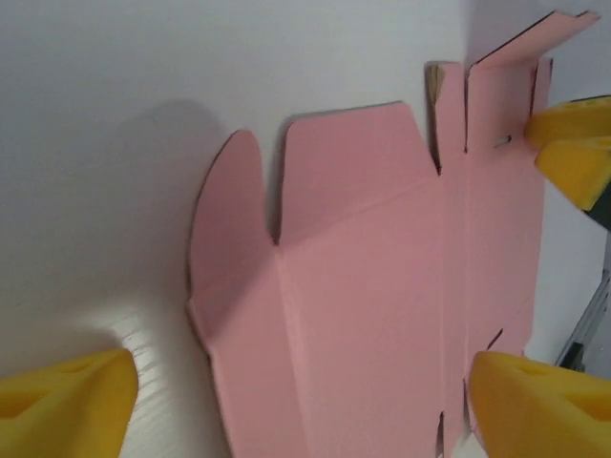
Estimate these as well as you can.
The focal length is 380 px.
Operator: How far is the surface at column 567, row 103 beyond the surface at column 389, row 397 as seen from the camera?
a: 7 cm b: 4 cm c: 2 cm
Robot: a: 7 cm
